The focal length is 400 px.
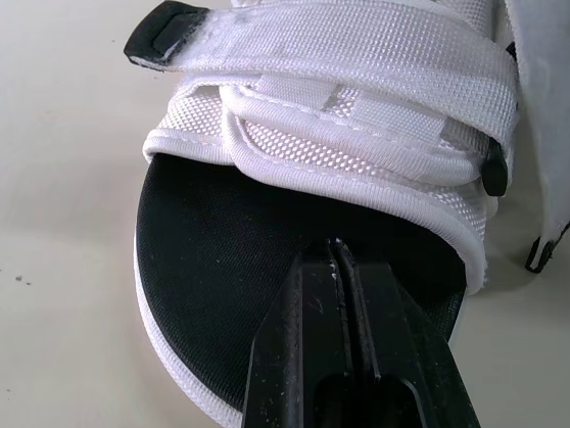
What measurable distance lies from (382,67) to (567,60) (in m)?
0.039

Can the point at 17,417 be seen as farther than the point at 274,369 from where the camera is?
Yes

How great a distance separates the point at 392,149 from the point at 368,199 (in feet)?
0.037

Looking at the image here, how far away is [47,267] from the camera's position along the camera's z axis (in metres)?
0.108

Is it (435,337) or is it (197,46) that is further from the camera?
(197,46)

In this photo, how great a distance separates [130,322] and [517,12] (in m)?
0.107

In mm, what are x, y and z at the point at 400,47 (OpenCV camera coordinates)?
(24, -34, 81)

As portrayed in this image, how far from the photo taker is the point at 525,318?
0.335 ft

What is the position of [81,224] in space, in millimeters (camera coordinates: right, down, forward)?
(-58, 3, 114)

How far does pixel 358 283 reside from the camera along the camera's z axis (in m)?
0.067

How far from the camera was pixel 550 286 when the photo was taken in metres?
0.110

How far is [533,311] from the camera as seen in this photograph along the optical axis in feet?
0.341

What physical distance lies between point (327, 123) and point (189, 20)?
0.173ft

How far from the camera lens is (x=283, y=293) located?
6.8cm

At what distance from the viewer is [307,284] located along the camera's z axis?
6.7 centimetres

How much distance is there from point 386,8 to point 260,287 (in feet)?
0.222

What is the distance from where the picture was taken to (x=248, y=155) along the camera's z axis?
0.097 meters

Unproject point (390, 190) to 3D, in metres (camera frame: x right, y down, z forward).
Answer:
(0.022, -0.005, 0.081)

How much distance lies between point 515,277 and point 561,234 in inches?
0.67

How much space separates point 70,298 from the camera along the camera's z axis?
10.2 cm
